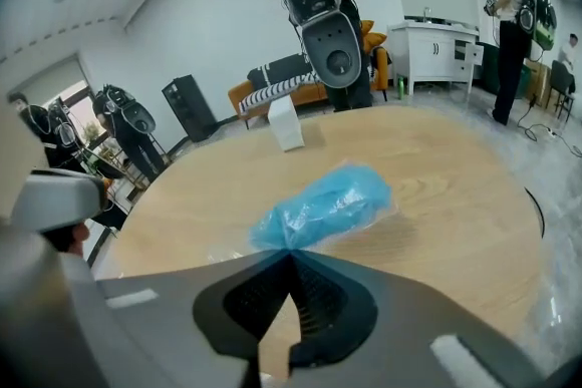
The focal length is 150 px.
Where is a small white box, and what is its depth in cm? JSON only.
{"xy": [283, 118], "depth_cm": 27.5}
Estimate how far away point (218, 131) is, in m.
2.37
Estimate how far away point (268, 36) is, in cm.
149.6
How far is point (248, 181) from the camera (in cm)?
28.8
